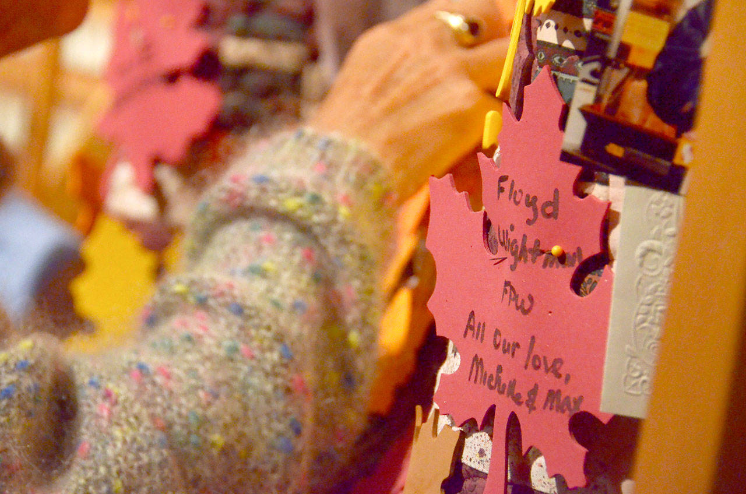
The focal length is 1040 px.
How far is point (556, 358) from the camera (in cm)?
29.0
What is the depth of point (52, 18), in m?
0.466
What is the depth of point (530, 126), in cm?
29.6
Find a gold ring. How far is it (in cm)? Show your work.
Position in the image: (463, 27)
Endpoints: (436, 11), (479, 37)
Size in pixels = √((479 - 436)² + (37 - 11)²) = 50 px
Real size ≈ 2.0 cm
Distance = focal length × real size / size in pixels = 1040 × 2.0 / 50 = 41.6 cm
